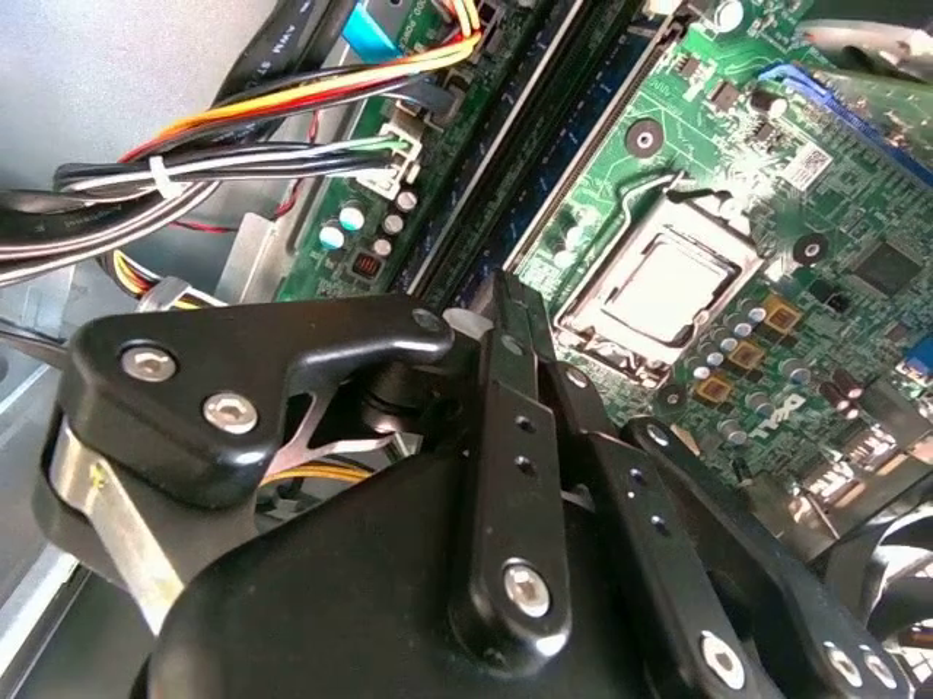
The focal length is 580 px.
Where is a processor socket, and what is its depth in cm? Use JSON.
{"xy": [668, 275], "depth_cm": 19.9}
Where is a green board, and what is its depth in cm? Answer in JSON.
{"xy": [860, 203], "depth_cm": 19.1}
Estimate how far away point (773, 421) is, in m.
0.242
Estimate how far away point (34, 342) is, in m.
0.140
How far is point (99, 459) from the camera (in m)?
0.071
